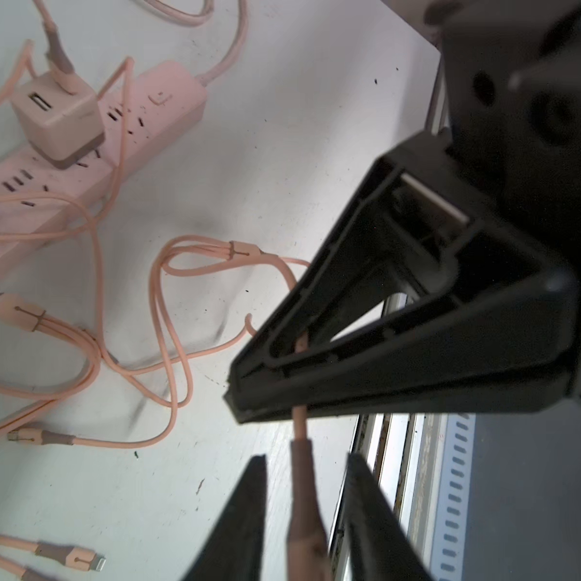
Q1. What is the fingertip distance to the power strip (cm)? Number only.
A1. 29.4

